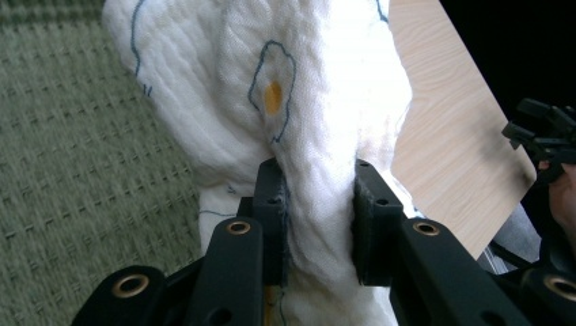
Relative to the camera, is the white cloth at pixel [299, 102] nearer than the woven green basket at pixel [75, 148]?
Answer: Yes.
The point at [394, 15] or the point at [294, 303]: which one is farther away from the camera? Tell me briefly.
Answer: The point at [394, 15] sits farther back.
Find the distance between the point at [338, 209] and the woven green basket at pixel [75, 148]. No need to be exact. Tell me briefly.
Answer: roughly 230 millimetres
State how much farther from the camera the point at [436, 82] is than the point at [29, 239]. No need to be exact. Tell me briefly.
Answer: Around 317 millimetres, I think.
Camera-to-point at [338, 209] range? No need to be exact. Tell me briefly.
Answer: Around 86 millimetres.
Is the camera more than 90 millimetres away from the point at [416, 257]?
Answer: No.
Between the white cloth at pixel [299, 102] and the point at [294, 303], what's the distance? No need to be exact. Tell me briefly.
Answer: Roughly 63 millimetres in a straight line.
